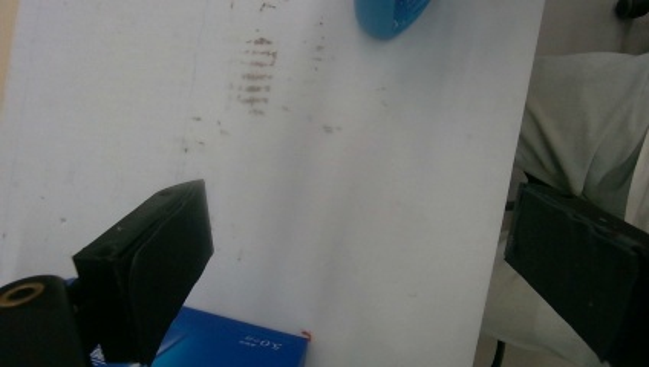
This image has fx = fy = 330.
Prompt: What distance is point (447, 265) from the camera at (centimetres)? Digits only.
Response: 28.7

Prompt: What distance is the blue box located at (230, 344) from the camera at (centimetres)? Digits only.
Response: 26.7

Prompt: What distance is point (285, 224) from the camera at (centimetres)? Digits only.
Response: 30.4

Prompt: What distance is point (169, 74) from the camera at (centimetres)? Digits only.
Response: 32.0

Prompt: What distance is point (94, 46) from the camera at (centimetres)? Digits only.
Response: 33.0

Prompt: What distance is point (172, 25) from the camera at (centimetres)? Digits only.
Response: 32.0

